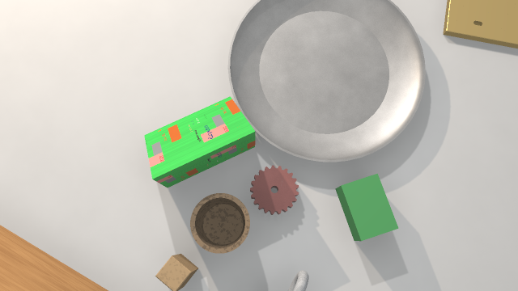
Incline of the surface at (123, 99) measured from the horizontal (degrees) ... 0
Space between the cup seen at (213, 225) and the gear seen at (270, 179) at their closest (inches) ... 0.5
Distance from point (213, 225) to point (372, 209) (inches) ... 6.4
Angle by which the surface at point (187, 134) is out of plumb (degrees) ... 42
